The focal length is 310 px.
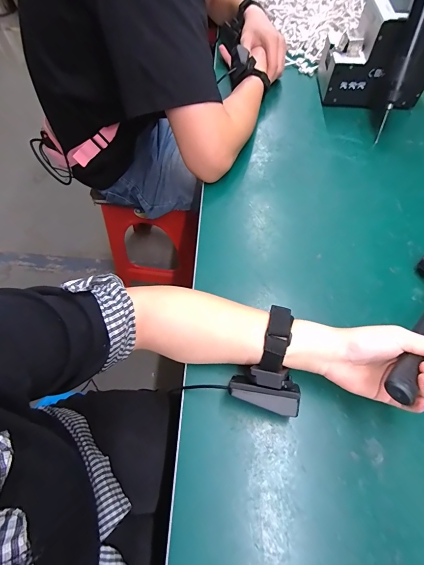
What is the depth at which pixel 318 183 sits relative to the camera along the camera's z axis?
19.85 inches

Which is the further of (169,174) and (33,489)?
(169,174)

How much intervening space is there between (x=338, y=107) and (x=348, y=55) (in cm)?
8.6

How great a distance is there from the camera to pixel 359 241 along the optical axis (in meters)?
0.45

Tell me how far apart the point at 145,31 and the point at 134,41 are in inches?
0.84

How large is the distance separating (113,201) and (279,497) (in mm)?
743

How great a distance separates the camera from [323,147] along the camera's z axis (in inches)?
21.97

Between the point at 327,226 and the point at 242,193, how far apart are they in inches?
5.74

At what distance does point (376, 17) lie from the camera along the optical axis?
0.53 metres

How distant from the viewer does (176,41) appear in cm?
41.7

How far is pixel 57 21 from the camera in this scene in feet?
1.51

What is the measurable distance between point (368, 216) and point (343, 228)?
1.96 inches

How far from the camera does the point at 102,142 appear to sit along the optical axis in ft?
2.26

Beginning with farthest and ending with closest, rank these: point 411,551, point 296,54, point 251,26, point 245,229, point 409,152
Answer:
point 296,54 > point 251,26 > point 409,152 > point 245,229 > point 411,551

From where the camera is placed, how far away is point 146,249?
4.501 feet

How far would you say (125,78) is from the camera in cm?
46.0

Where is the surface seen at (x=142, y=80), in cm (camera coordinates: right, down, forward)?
(-10.2, -29.8, 45.0)

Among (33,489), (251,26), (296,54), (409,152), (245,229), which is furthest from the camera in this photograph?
(296,54)

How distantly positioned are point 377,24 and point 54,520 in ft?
2.91

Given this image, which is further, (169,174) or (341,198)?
(169,174)

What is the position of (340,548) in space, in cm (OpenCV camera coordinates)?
(11.7, 24.1, 27.7)

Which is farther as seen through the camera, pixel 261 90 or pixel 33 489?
pixel 261 90

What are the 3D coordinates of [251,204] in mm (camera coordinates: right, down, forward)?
(64, -125, 489)
